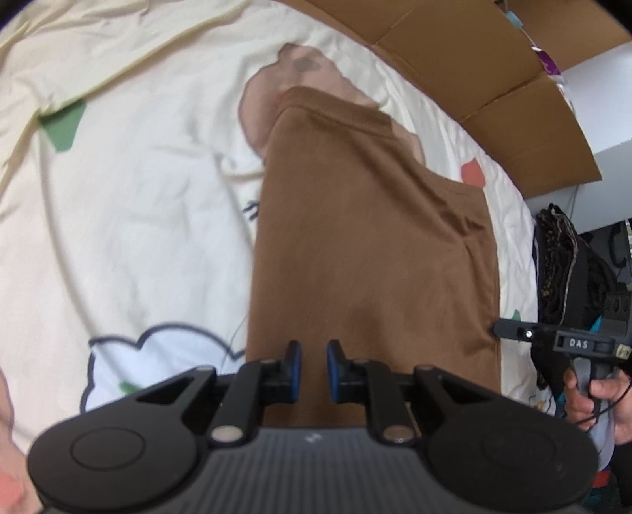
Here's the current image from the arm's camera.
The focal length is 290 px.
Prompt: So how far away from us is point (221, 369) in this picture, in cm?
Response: 17.1 centimetres

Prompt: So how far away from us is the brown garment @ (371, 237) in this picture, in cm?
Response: 22.9 centimetres

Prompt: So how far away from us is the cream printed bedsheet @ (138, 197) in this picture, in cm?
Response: 16.1 centimetres

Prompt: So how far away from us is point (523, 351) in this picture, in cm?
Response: 37.0 centimetres

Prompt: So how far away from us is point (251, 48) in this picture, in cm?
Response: 22.1 centimetres

